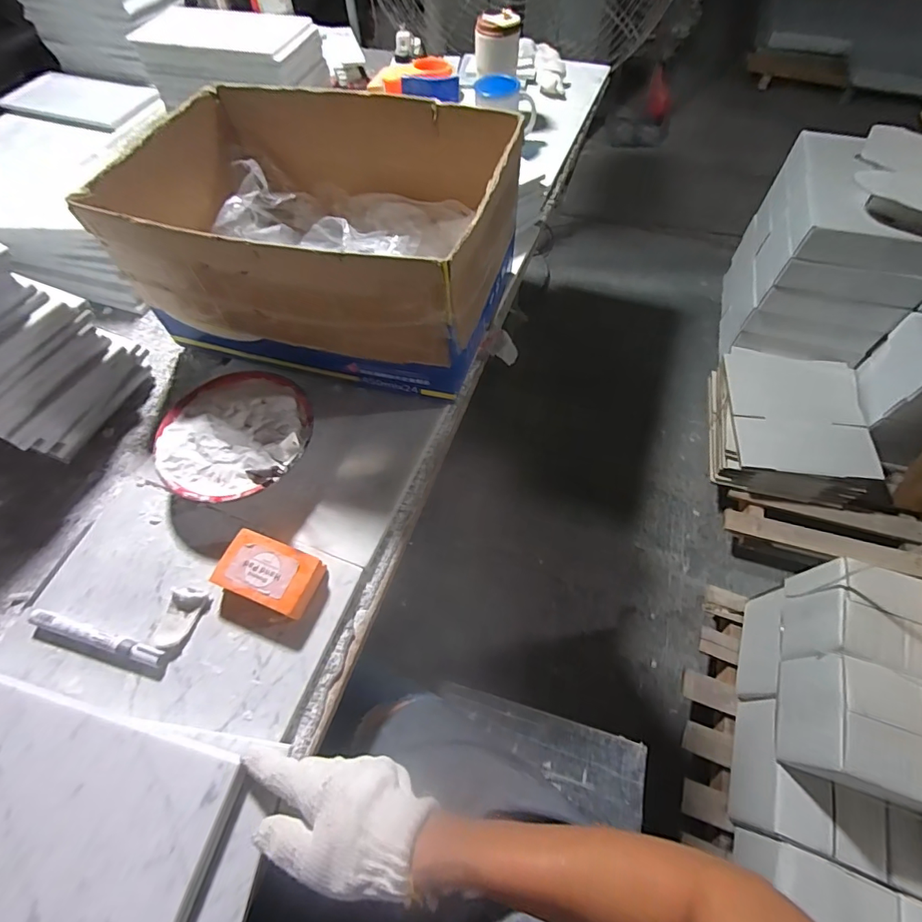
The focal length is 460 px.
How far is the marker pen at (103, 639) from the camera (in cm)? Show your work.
Edge pixels: (29, 616), (163, 661)
Real span across the line of sight: about 13.4 cm
Apparent span = sqrt((163 - 29)^2 + (661 - 616)^2) = 141 px
Distance from the camera = focal length * real span / apparent span = 460 * 13.4 / 141 = 43.7 cm
